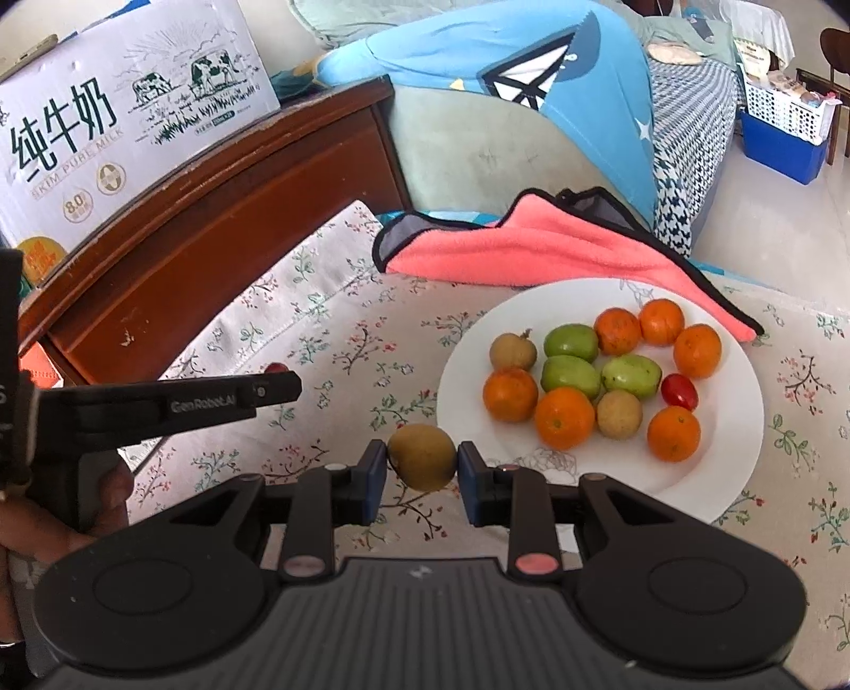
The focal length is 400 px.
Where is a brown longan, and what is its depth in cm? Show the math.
Location: (421, 457)
Edge pixels: (422, 423), (422, 492)
Span in pixels = 492 - 423 = 69 px
Physical span: about 2.5 cm
Depth = focal length * physical span / span in pixels = 400 * 2.5 / 69 = 14.5 cm
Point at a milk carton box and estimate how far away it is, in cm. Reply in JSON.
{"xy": [122, 133], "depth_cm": 24.8}
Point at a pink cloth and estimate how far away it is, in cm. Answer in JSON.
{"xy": [532, 255], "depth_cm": 30.9}
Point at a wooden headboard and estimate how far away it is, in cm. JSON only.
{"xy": [213, 213], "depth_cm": 32.5}
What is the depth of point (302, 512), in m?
0.07
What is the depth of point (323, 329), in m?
0.35
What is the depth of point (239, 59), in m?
0.32
